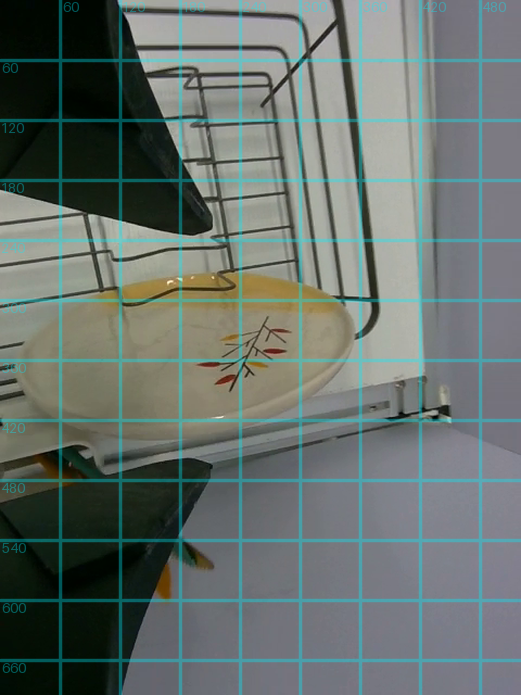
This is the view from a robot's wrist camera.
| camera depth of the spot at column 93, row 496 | 11 centimetres |
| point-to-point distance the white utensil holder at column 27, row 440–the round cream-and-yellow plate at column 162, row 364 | 8 centimetres |
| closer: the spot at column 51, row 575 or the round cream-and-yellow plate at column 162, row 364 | the spot at column 51, row 575 |
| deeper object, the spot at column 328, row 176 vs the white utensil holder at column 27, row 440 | the spot at column 328, row 176 |
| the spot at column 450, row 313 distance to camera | 46 centimetres |
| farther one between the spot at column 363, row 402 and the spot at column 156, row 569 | the spot at column 363, row 402 |
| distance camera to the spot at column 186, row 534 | 34 centimetres |
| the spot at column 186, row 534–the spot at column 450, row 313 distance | 35 centimetres |
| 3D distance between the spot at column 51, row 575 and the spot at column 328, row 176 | 40 centimetres |
